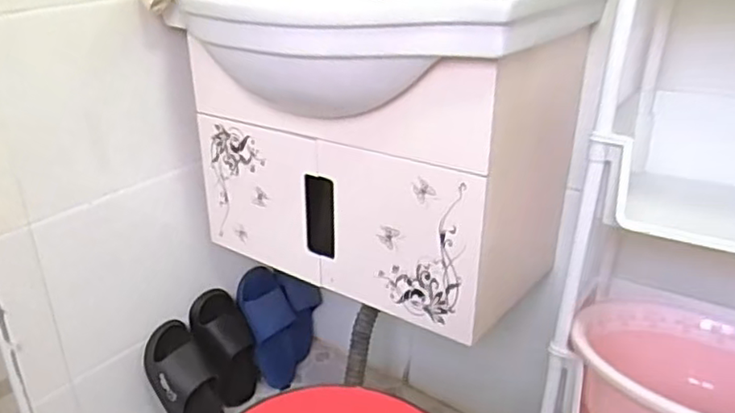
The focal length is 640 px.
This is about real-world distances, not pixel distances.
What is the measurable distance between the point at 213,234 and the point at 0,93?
424 mm

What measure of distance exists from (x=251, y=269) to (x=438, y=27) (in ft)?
2.436

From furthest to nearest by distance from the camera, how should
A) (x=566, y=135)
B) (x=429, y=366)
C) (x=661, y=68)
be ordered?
(x=429, y=366) → (x=566, y=135) → (x=661, y=68)

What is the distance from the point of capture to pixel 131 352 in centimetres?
110.5

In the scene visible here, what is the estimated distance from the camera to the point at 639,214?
90.9cm

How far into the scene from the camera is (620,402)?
2.579ft

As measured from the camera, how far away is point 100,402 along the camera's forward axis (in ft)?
3.532

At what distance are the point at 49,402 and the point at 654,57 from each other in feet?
3.367

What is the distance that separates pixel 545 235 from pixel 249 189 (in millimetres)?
471

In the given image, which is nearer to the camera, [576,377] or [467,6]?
[467,6]

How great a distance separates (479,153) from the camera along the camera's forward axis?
0.772m

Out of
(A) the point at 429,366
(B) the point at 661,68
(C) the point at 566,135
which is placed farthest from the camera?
(A) the point at 429,366

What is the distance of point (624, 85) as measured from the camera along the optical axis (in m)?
0.847

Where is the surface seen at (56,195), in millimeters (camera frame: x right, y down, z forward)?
(-490, -18, 964)

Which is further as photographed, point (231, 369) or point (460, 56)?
point (231, 369)

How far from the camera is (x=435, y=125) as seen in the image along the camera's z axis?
0.795 m

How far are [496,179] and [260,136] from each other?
366 millimetres

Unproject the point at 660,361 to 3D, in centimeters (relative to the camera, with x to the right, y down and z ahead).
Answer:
(38.3, 20.5, 87.4)

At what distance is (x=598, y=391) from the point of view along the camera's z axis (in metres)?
0.794

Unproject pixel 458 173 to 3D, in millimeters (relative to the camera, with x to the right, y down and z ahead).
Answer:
(109, -40, 800)

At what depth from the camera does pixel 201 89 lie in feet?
3.341

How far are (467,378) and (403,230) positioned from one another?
1.692 feet
